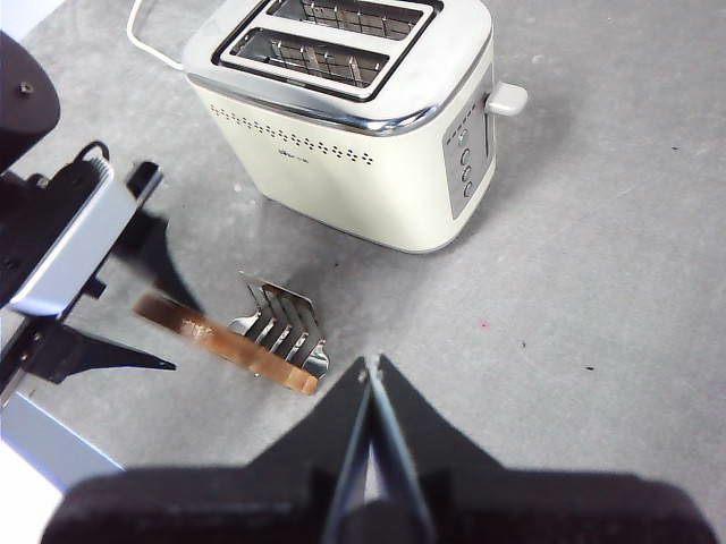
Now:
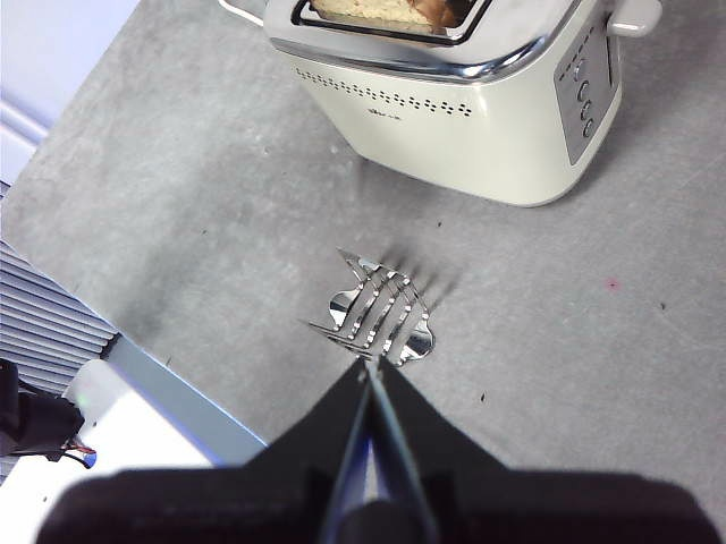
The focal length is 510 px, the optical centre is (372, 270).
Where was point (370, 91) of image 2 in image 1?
[282, 133]
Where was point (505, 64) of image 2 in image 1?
[403, 123]
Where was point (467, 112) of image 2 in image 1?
[369, 161]
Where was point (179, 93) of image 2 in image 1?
[75, 118]
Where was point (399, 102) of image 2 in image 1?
[309, 146]
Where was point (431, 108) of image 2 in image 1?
[338, 154]
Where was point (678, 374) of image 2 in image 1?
[536, 403]
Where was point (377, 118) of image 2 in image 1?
[286, 159]
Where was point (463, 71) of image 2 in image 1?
[368, 125]
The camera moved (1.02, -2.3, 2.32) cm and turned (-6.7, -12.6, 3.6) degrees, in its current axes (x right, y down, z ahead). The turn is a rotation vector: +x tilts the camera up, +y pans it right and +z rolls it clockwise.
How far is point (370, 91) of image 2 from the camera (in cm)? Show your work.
In image 1: (282, 133)
Lens distortion: small
Without the rotation = (282, 133) rotated by (6.7, 12.6, -3.6) degrees = (383, 72)
Disparity in y = 72 - 91 = -19 px
Pixels from centre = 72 - 270 = -198 px
Depth = (focal length × move down - pixels from centre × move ahead) / disparity = (510 × (-2.3) - (-198) × 2.32) / (-19) = (-1173 - (-459.36)) / (-19) = -713.64 / (-19) = 37.6 cm
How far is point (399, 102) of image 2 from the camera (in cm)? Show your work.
In image 1: (309, 146)
Lens distortion: small
Without the rotation = (309, 146) rotated by (6.7, 12.6, -3.6) degrees = (412, 82)
Disparity in y = 82 - 102 = -20 px
Pixels from centre = 82 - 270 = -188 px
Depth = (focal length × move down - pixels from centre × move ahead) / disparity = (510 × (-2.3) - (-188) × 2.32) / (-20) = (-1173 - (-436.16)) / (-20) = -736.84 / (-20) = 36.8 cm
